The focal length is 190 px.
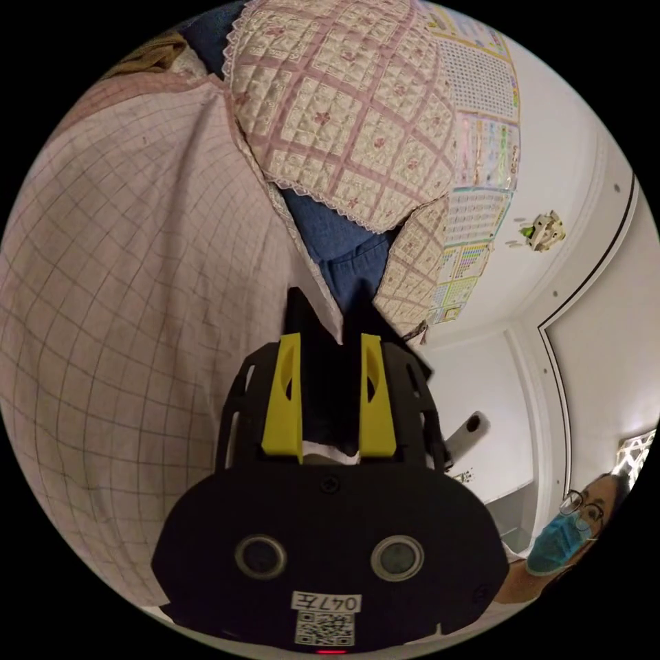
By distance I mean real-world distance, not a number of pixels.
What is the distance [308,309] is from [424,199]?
114.0cm

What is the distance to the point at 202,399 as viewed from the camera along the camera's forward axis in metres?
0.276

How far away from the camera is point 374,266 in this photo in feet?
4.469

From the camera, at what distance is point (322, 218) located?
893 millimetres

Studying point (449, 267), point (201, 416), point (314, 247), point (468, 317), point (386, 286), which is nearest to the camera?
point (201, 416)

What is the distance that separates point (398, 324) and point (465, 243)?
4.873 feet

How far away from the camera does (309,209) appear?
842mm

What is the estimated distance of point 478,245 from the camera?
2.038 m

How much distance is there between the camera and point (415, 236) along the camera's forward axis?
129.0 centimetres

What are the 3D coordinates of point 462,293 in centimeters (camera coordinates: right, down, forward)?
(216.3, -72.8, 280.6)

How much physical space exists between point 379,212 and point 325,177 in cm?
41.7

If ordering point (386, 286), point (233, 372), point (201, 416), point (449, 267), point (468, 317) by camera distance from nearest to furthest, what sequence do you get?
point (201, 416) < point (233, 372) < point (386, 286) < point (449, 267) < point (468, 317)

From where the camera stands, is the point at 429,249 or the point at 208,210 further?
the point at 429,249

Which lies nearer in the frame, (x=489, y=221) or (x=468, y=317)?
(x=489, y=221)

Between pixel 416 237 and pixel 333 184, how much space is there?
2.816ft

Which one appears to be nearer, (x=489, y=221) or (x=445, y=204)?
(x=445, y=204)

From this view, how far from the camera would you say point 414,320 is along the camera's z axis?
2.221 metres

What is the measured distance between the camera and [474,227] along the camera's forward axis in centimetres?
184.9

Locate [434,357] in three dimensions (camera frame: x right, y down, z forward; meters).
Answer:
(2.267, 0.440, 4.000)

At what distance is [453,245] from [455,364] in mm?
2720

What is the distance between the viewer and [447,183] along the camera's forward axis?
0.960 meters

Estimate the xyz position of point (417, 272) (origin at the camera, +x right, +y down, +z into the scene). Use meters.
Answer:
(0.735, -0.564, 1.556)

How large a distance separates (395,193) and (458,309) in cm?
297.2
